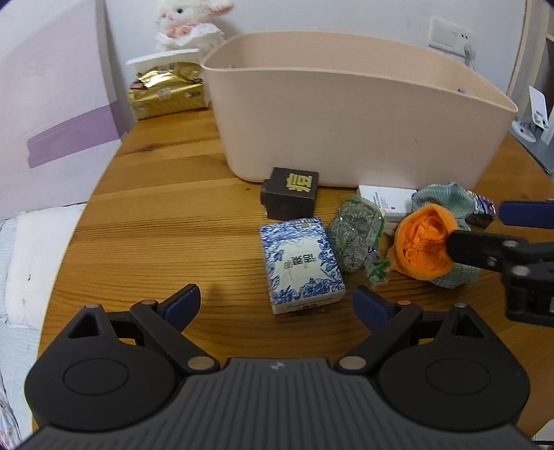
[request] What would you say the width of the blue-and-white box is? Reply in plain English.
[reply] Around 2 inches across.
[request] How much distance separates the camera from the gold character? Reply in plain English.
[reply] Depth: 8 inches.
